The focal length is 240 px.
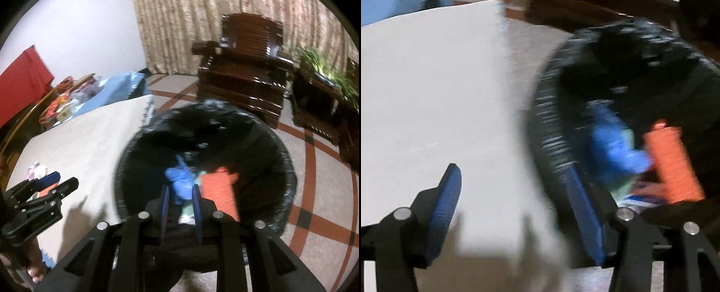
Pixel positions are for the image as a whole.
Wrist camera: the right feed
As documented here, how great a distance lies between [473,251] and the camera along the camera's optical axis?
192mm

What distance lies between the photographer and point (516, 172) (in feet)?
0.773

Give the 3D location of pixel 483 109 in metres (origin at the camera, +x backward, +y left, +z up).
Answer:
(-0.272, 0.068, 0.042)

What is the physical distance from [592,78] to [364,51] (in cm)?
41.1

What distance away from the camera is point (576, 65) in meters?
0.296

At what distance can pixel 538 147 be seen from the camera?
0.765 ft

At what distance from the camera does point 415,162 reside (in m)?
0.230

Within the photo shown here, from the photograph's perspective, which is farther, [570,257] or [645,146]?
[645,146]

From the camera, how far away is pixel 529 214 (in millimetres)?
216

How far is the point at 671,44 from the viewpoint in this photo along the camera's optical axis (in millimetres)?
320

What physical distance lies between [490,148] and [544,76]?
0.339 feet

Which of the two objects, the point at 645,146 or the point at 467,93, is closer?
the point at 467,93

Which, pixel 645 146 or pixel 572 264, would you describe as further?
pixel 645 146

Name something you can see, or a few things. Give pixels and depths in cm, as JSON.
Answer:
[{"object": "table", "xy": [389, 90], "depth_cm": 27.9}]

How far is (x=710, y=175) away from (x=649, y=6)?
970mm

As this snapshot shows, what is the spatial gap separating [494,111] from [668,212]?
0.766 feet

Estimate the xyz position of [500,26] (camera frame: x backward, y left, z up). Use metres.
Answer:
(-0.389, 0.071, 0.217)

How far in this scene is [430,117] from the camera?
0.857 ft
